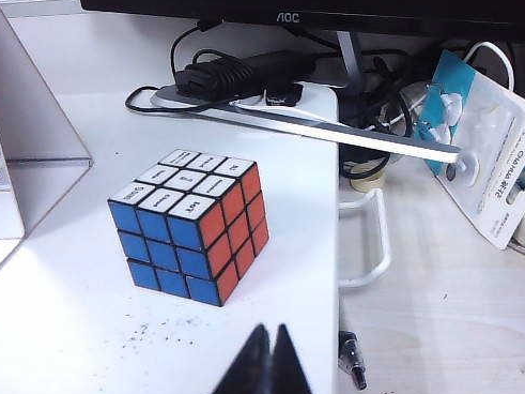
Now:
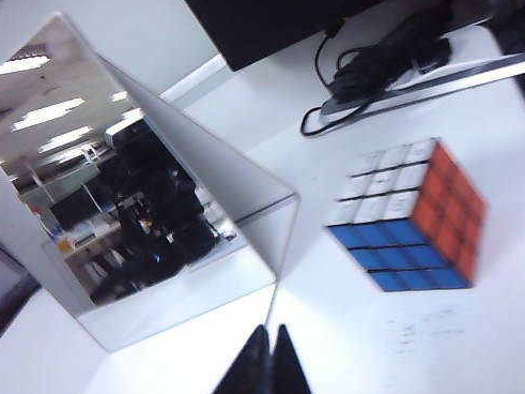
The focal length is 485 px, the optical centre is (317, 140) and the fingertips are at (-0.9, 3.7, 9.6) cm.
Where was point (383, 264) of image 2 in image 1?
[146, 258]
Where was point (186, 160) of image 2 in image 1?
out of view
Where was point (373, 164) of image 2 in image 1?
[184, 161]
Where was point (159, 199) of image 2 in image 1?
out of view
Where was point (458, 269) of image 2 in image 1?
[216, 285]
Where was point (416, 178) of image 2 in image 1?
[219, 188]
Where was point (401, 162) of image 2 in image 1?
[211, 169]
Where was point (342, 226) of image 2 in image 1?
[125, 205]
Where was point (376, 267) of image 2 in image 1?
[139, 257]
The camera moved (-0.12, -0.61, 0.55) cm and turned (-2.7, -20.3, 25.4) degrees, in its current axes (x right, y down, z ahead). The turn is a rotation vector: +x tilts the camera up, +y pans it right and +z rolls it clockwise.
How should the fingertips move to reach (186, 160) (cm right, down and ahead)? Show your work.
Match in image 1: out of view, so can't triangulate
Estimated depth ~ 33.2 cm
Right of the camera = (x - centre x) * depth / focal length = (186 - 317) * 33.2 / 485 = -9.0 cm
Down from the camera = (y - centre y) * depth / focal length = (160 - 140) * 33.2 / 485 = 1.4 cm
Offset = (right, down, depth) - fingertips = (-9.0, 1.4, 33.2) - (-0.9, 3.7, 9.6) = (-8.1, -2.3, 23.6) cm
If I closed now, would that point be between the fingertips? no
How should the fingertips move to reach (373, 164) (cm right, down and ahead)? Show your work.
Match in image 1: (184, 161)
Lens distortion: small
With the camera's turn undone = (184, 161) rotated by (2.7, 20.3, -25.4) degrees = (370, 155)
Parallax in y = 155 - 164 = -9 px, too small to triangulate
Estimated depth ~ 28.5 cm
Right of the camera = (x - centre x) * depth / focal length = (373 - 317) * 28.5 / 485 = 3.3 cm
Down from the camera = (y - centre y) * depth / focal length = (164 - 140) * 28.5 / 485 = 1.4 cm
Offset = (right, down, depth) - fingertips = (3.3, 1.4, 28.5) - (-0.9, 3.7, 9.6) = (4.2, -2.3, 18.9) cm
If I closed now, would that point be between the fingertips? no
